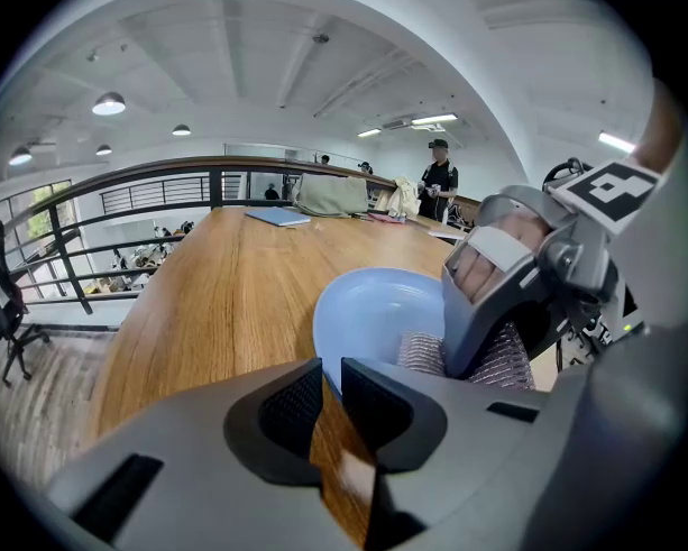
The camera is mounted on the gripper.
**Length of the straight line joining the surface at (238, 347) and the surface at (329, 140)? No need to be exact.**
633cm

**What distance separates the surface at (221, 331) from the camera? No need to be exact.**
14cm

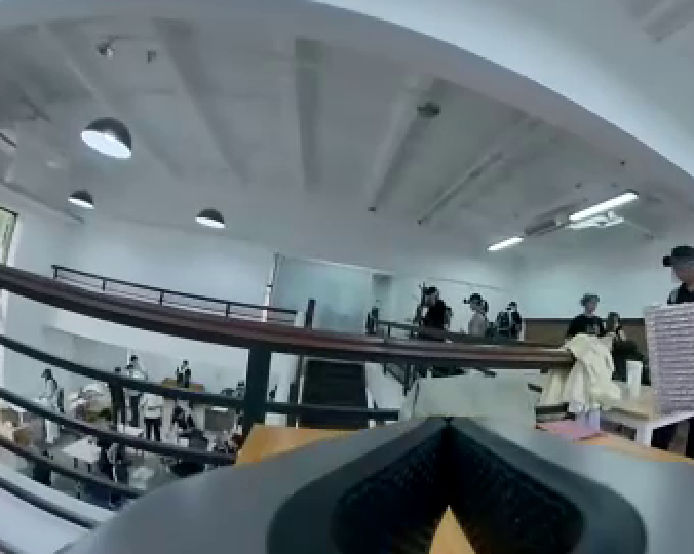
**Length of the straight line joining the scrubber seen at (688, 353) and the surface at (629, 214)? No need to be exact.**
500cm

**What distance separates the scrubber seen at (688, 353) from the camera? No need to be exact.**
12cm

